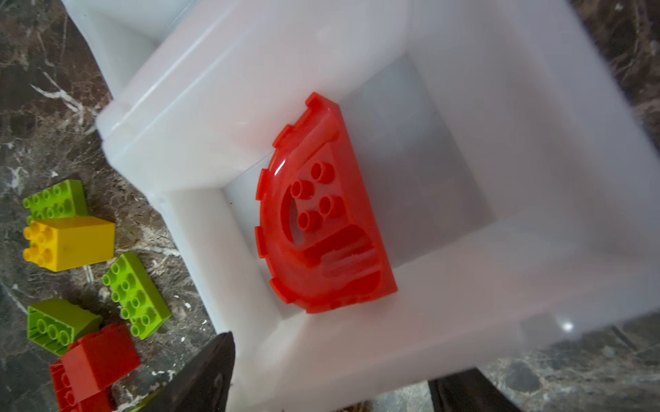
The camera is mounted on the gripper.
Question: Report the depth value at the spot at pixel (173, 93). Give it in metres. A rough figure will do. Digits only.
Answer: 0.08

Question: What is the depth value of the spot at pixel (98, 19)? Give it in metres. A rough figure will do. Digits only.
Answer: 0.14

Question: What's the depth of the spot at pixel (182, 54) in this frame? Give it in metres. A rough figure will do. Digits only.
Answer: 0.08

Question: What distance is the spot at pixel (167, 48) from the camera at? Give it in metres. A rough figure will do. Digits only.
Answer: 0.08

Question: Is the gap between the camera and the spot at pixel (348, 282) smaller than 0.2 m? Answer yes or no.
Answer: yes

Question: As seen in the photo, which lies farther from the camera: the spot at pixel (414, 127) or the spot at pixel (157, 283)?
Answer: spot at pixel (157, 283)

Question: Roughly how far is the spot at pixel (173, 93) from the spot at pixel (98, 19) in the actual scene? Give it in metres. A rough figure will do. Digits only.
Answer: 0.12

